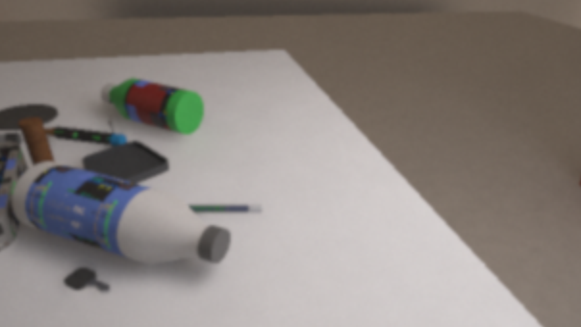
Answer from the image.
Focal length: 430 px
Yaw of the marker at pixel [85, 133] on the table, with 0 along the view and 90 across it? About 76°.
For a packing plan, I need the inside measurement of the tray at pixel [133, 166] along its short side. About 6.8 cm.
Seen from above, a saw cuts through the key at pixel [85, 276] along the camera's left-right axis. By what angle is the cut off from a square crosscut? About 62°.
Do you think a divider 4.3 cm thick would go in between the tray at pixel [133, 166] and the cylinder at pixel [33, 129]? Nope.
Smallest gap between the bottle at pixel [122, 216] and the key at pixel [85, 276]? About 1.8 cm.
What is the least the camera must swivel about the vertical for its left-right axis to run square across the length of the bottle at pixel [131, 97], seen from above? About 62°.
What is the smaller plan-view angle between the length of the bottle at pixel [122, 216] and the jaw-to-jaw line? About 20°.
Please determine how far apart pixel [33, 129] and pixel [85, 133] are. About 10.5 cm.
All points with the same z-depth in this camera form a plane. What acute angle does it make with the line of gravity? About 30°.
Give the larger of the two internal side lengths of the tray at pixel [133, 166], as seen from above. About 7.7 cm.
